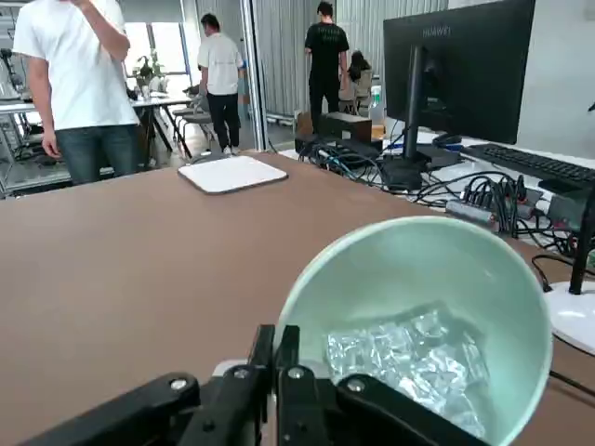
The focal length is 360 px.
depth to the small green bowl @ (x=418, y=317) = 18cm
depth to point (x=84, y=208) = 86cm
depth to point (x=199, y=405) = 9cm
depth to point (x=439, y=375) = 18cm
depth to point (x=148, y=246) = 66cm
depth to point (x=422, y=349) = 18cm
